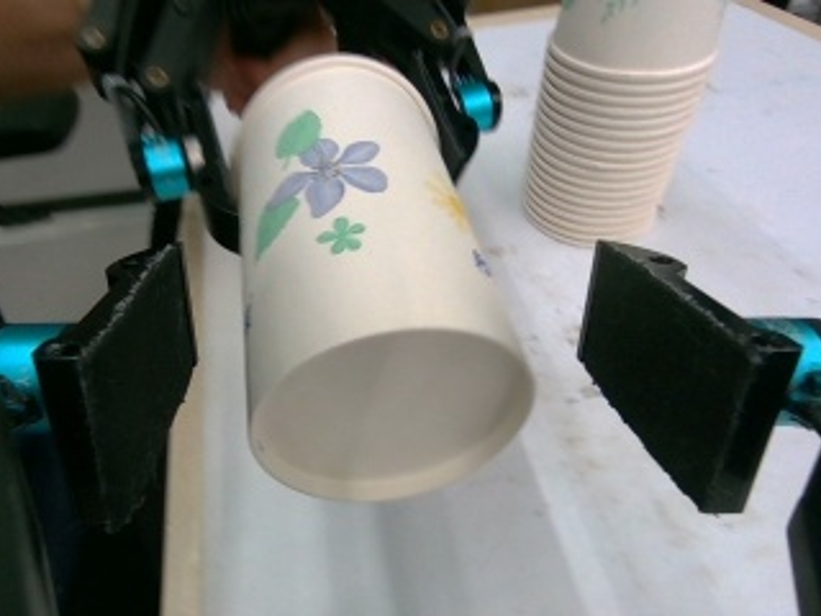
**Question:** What is the real-world size of the white paper cup located at (386, 373) at its longest, in inches?
**Answer:** 3.9 in.

**Question:** Before I pick it up, is the white paper cup located at (386, 373) wider than 4 in? (yes/no)
**Answer:** No.

**Question:** Quick one: depth of the white paper cup located at (386, 373), in inches?
**Answer:** 3.6 in.

**Question:** At what distance from the camera does the top cup located at (622, 34) appear, in inches?
**Answer:** 8.9 in.

